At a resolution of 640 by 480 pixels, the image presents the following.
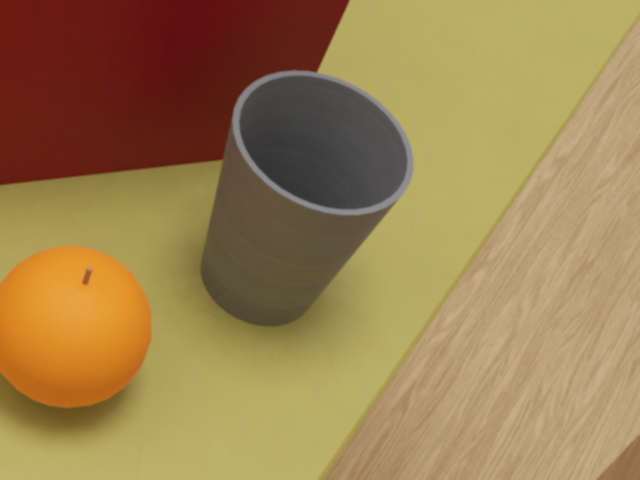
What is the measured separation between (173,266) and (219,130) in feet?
0.258

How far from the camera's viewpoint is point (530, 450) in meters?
1.670

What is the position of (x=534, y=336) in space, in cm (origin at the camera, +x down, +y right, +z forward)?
(12.3, 27.4, 178.6)

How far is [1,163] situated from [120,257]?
0.236 ft

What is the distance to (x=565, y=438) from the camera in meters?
1.699

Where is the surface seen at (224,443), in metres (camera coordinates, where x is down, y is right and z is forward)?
(0.092, -0.043, 0.630)

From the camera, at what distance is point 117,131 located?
26.87 inches

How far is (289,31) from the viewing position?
2.209 ft

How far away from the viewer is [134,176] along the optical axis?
0.711 metres

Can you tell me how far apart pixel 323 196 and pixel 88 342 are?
16.3cm

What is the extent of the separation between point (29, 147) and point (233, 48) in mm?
108

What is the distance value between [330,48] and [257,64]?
145 mm

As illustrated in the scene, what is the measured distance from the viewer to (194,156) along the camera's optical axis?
0.725 metres

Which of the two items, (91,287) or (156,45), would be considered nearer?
(91,287)

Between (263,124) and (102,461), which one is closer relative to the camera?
(102,461)

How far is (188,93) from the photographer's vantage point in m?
0.681

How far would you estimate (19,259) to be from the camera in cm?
65.6

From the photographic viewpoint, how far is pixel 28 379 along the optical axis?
0.578 metres

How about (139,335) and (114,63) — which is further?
(114,63)

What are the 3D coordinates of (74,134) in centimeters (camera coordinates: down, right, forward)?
(-5.1, -11.8, 67.1)

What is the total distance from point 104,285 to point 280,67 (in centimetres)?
16.8
